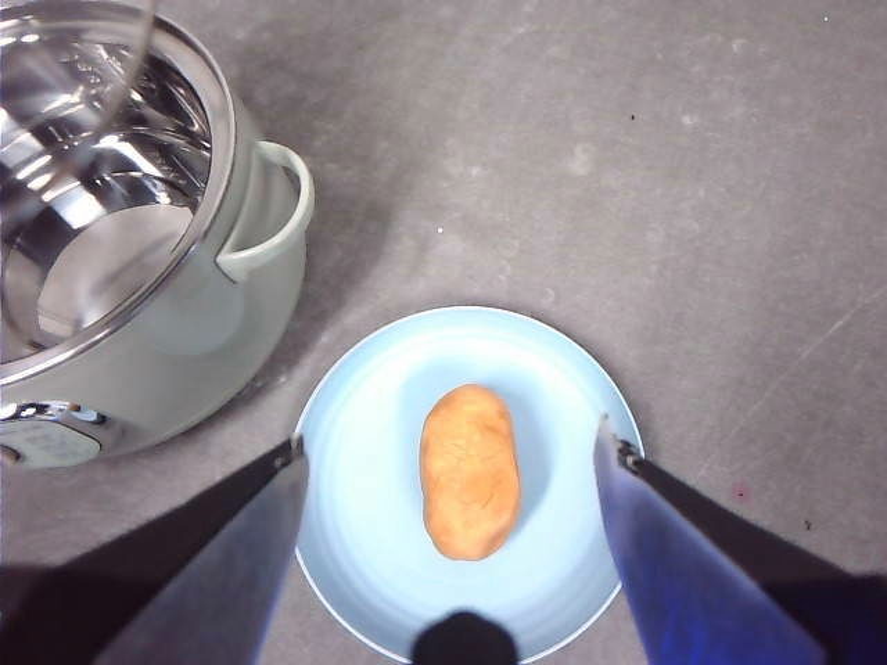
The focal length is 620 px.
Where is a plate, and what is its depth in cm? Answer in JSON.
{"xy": [370, 561], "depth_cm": 34.6}
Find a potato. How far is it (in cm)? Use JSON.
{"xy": [466, 456], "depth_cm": 31.3}
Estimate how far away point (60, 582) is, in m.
0.06
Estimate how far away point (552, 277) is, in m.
0.41
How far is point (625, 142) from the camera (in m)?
0.45
